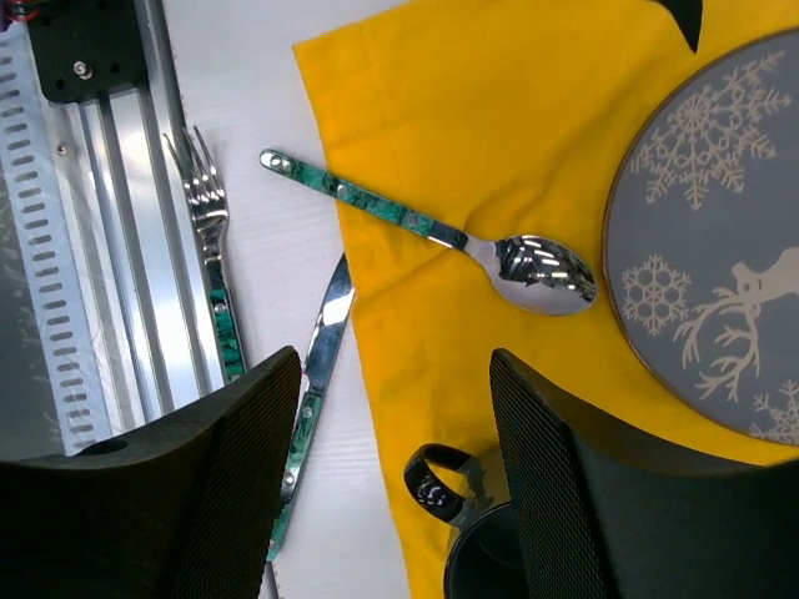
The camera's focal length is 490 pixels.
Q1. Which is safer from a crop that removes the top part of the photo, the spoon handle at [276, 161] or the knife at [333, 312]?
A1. the knife

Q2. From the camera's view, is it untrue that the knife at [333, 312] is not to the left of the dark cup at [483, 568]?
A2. yes

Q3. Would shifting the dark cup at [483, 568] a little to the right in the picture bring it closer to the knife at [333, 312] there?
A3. no

